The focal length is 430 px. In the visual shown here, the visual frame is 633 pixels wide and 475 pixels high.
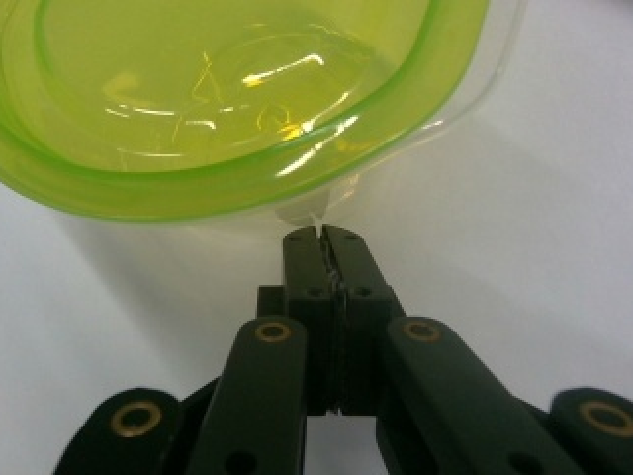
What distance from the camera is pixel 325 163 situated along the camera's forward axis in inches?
4.38

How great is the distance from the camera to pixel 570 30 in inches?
4.89

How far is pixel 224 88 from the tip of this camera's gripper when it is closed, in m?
0.068

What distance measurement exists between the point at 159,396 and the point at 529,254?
0.095 meters

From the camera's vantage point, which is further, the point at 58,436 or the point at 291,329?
the point at 58,436

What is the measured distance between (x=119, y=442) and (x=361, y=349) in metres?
0.043

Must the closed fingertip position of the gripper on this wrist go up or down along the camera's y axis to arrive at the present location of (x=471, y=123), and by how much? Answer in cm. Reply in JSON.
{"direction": "up", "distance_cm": 4.1}

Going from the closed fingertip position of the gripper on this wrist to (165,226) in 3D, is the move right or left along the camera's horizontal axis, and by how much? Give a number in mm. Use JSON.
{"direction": "left", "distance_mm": 41}

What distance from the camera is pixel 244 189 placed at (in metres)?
0.112

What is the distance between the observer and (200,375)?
97 millimetres

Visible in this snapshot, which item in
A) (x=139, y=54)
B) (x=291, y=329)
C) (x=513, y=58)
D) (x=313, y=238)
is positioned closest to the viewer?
(x=291, y=329)

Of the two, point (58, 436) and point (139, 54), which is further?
point (139, 54)

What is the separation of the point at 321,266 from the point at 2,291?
0.368 feet

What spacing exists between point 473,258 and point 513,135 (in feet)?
0.118

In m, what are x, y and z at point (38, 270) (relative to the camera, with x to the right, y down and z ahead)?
(-0.091, 0.011, 0.132)

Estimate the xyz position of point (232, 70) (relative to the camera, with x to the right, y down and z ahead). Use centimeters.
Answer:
(-2.7, -5.4, 13.7)

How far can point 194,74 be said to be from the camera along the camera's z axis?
0.141 meters

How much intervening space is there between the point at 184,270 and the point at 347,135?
55mm

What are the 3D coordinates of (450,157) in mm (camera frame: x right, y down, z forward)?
(37, -23, 125)

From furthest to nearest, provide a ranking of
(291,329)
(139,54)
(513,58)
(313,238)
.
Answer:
1. (139,54)
2. (513,58)
3. (313,238)
4. (291,329)

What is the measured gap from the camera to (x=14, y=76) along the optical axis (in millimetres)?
156

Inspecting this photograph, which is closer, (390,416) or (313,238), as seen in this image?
(390,416)

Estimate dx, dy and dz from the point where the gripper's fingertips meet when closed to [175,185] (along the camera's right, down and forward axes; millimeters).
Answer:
(-39, -23, 5)

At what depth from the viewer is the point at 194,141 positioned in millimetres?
130

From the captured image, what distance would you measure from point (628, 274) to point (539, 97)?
1.98 inches

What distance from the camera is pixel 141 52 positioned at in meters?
0.151

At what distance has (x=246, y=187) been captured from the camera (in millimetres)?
112
